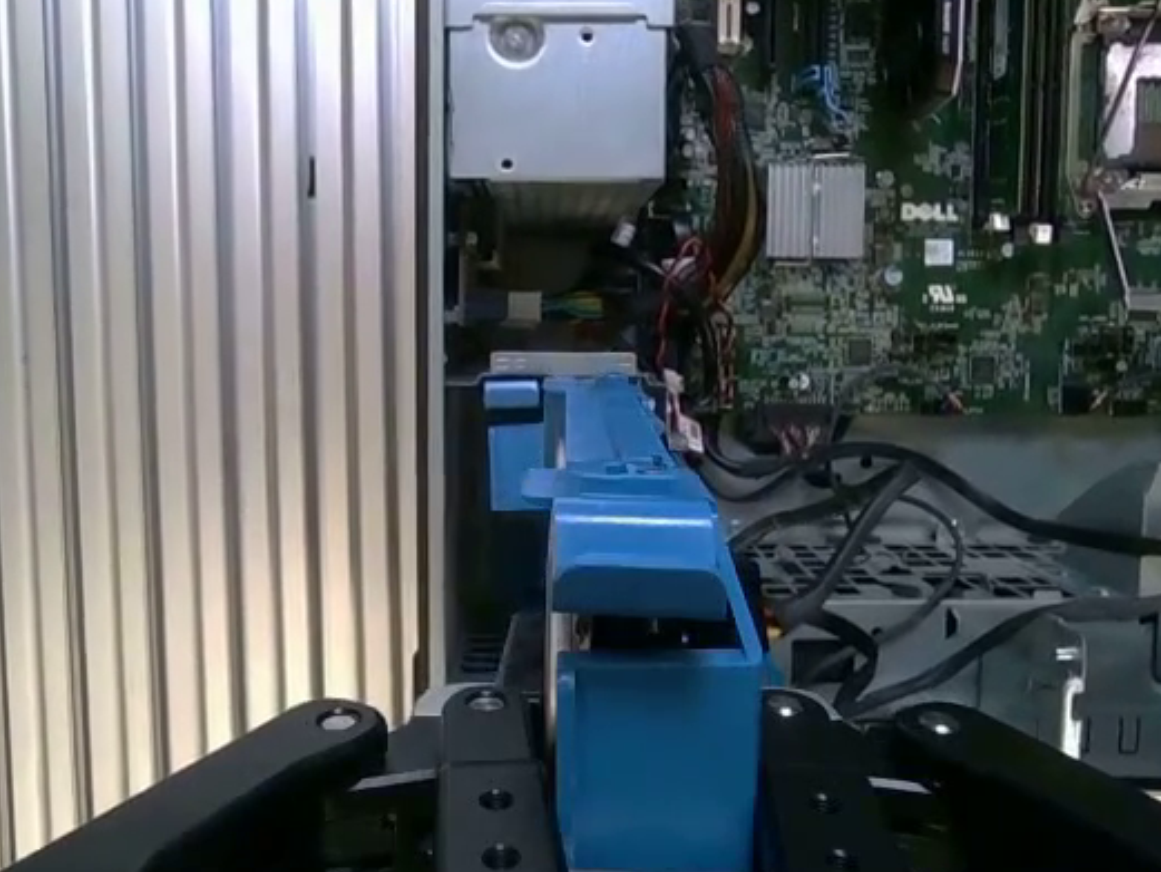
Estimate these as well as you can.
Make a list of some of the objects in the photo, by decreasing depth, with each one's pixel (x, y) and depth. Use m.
- black cable: [714, 453], 0.400 m
- black cable: [761, 527], 0.397 m
- black cable: [845, 696], 0.319 m
- black cable: [852, 636], 0.318 m

